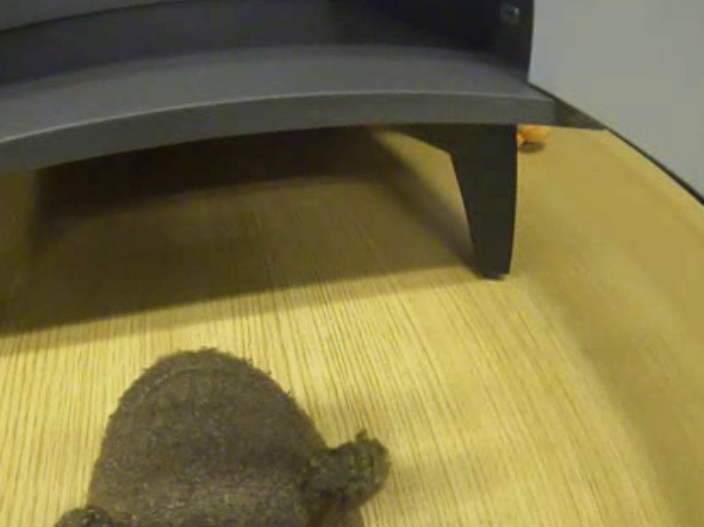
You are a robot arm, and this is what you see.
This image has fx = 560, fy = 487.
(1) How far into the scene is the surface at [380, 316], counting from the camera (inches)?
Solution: 9.2 in
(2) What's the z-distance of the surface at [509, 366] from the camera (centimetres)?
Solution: 21.7 cm
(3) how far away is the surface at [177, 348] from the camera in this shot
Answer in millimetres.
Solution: 205 mm
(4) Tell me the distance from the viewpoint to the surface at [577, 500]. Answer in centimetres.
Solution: 16.8 cm
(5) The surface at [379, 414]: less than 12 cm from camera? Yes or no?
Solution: no
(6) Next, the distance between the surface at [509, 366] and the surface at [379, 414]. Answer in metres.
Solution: 0.063 m
